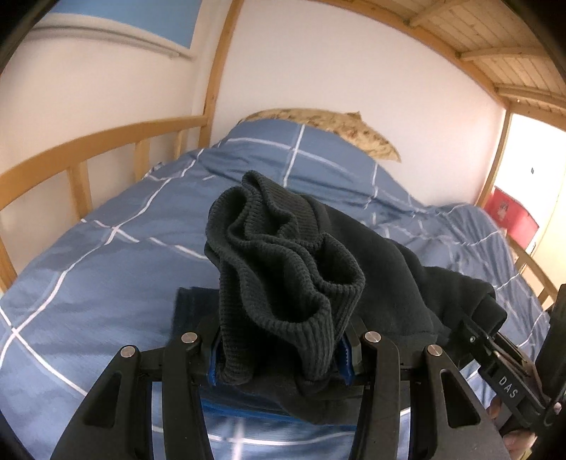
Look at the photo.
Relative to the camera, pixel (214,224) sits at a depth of 9.0 centimetres.
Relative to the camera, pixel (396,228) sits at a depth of 65.9 centimetres.
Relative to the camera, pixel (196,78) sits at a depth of 82.5 centimetres.
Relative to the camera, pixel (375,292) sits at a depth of 12.0 centimetres.
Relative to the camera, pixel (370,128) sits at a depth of 76.5 centimetres.
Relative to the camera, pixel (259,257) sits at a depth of 8.1 centimetres.
